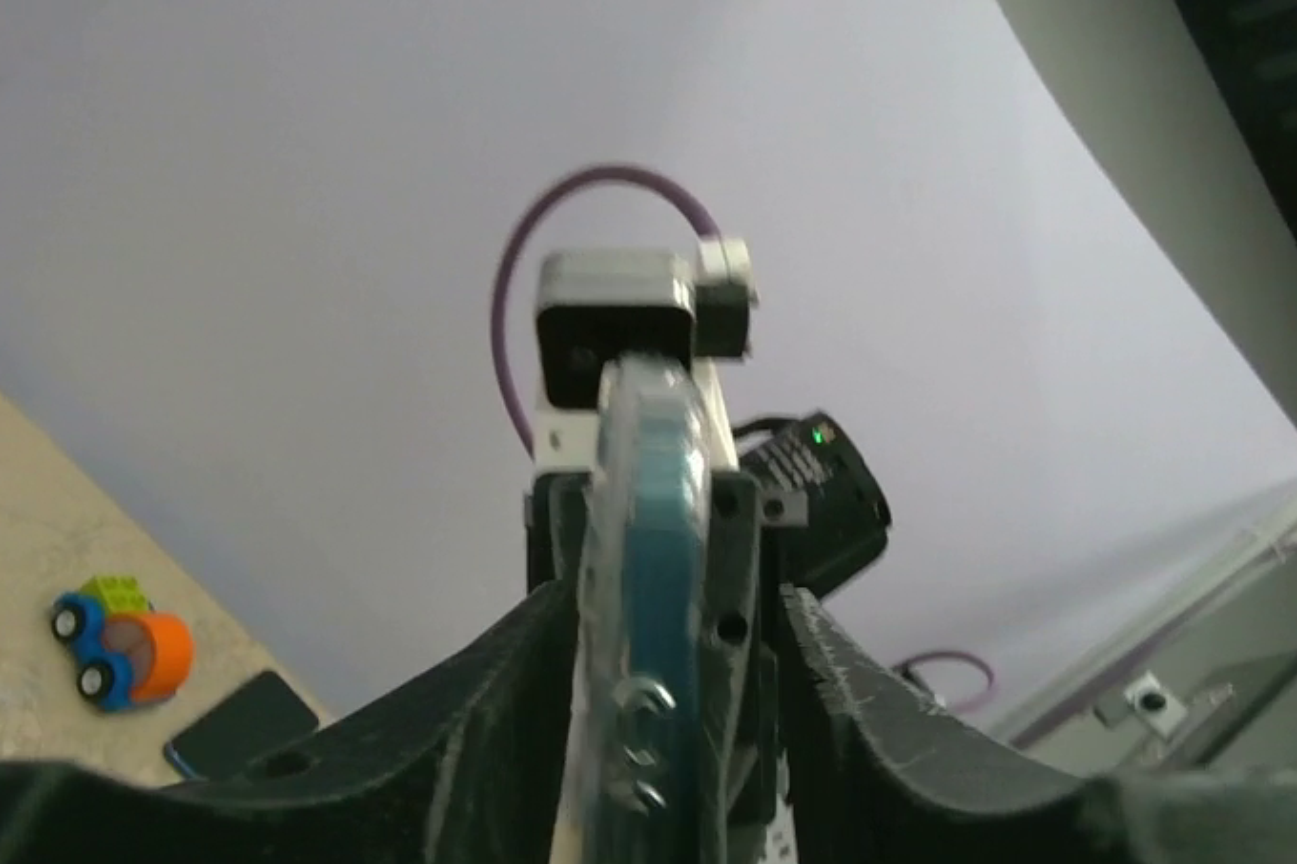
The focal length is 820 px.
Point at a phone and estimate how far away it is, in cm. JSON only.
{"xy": [260, 716], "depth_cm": 67.6}
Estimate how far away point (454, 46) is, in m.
0.695
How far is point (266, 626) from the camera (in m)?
0.761
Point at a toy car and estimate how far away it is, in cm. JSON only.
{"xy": [126, 639], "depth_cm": 56.9}
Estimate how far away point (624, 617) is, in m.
0.111
